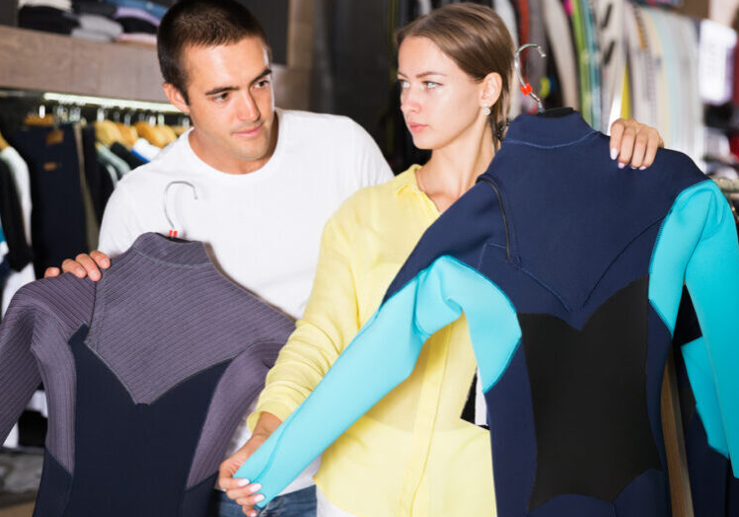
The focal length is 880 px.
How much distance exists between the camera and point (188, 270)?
64.0 inches

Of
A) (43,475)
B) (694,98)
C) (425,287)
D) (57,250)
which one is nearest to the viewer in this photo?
(425,287)

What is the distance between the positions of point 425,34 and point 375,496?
0.78 metres

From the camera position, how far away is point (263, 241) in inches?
69.4

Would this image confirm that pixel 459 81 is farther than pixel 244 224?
No

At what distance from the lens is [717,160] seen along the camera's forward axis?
4.75 metres

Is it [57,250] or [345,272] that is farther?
[57,250]

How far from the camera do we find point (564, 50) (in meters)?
3.43

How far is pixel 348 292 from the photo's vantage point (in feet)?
4.80

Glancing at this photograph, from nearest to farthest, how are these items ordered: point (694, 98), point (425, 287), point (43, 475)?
point (425, 287) → point (43, 475) → point (694, 98)

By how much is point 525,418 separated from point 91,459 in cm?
80

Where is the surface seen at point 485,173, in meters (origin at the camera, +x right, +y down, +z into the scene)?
(0.17, -0.13, 1.31)

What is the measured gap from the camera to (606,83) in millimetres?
3646

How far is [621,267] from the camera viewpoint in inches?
51.7

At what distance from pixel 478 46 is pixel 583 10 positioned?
2.27 m

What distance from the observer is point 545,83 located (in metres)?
3.31

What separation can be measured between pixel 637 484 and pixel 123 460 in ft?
2.94

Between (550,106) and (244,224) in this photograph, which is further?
(550,106)

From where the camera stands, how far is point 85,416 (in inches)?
62.7

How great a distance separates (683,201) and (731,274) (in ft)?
0.47

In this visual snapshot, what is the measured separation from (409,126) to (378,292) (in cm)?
30

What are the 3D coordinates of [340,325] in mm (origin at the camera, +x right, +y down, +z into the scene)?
(-47, 110, 1452)

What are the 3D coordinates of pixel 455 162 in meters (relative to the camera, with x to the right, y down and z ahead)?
(0.15, -0.17, 1.52)
